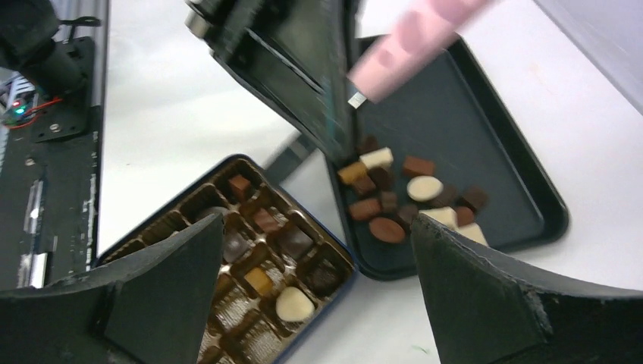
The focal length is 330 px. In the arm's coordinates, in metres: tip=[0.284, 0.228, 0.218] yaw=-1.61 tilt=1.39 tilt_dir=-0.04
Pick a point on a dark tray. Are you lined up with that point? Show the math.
Dark tray: at (443, 121)
Spot straight below the gripper: (318, 295)
Gap right in the picture ~ 0.164 m
Gap up in the picture ~ 0.224 m
Picture right, in the arm's axes = (cos(yaw), sin(yaw)) = (cos(-1.61), sin(-1.61)) = (-0.039, -0.999)
Picture up, in the arm's axes = (-sin(yaw), cos(yaw)) = (0.999, -0.039)
Move = gap right * picture right + gap up * picture up = 0.164 * (-0.039, -0.999) + 0.224 * (0.999, -0.039) = (0.217, -0.173) m
Target = tip + move = (0.284, 0.228) + (0.217, -0.173) = (0.501, 0.055) m
Length of the move = sqrt(0.217**2 + (-0.173)**2) = 0.278 m
Lined up (within 0.02 m)? 0.278 >= 0.02, so no
